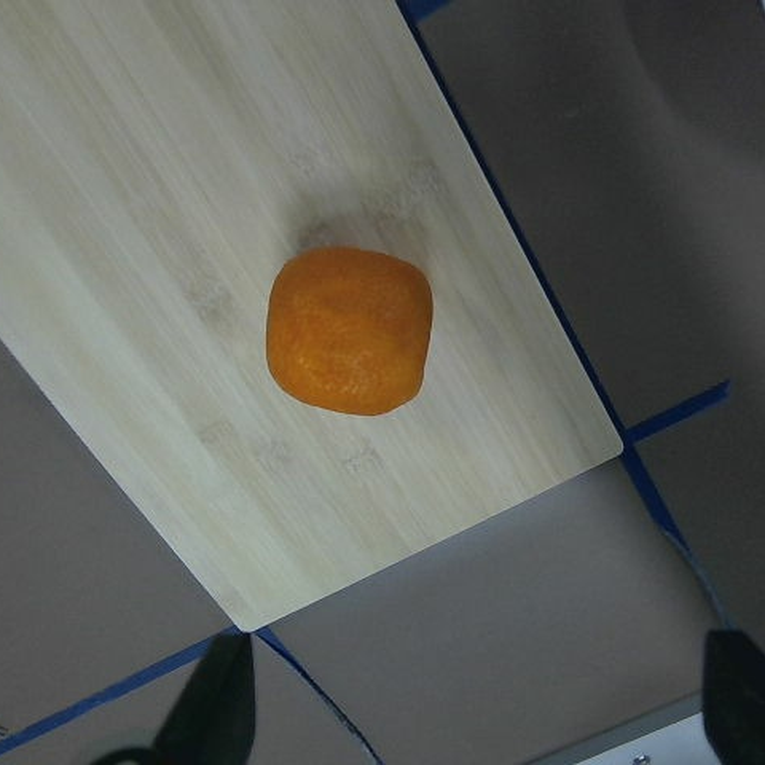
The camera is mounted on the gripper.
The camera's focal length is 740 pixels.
Q1. What 3D move in camera directions (left/right, up/down, forward/back) takes the orange located at column 349, row 319 to the position of the bamboo cutting board located at column 118, row 166? [centimetres]
A1. left: 9.6, up: 6.5, forward: 3.8

Q2. From this view, does the orange located at column 349, row 319 appear narrower than 3 centimetres?
A2. No.

